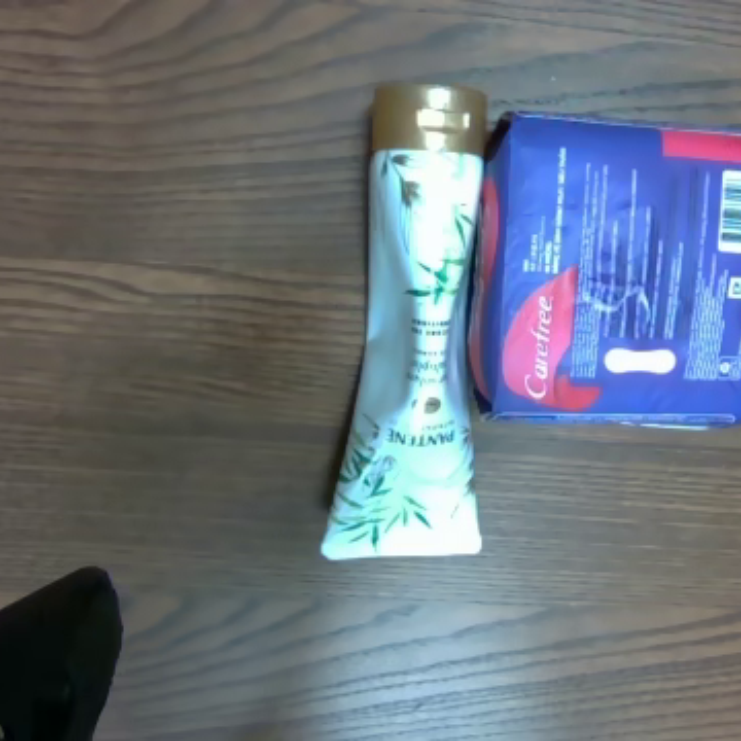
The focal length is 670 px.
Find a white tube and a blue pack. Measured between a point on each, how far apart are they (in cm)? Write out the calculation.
White tube: at (410, 353), depth ≈ 28.0 cm
Blue pack: at (626, 268), depth ≈ 26.7 cm
Gap in the image plane ≈ 9.3 cm
Depth gap = 28.0 - 26.7 = 1.3 cm
Distance = sqrt(gap in the image plane^2 + depth gap^2) = sqrt(9.3^2 + 1.3^2) = 9.4 cm
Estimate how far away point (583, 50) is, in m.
0.31
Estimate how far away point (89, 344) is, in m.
0.31
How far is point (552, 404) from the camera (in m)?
0.28
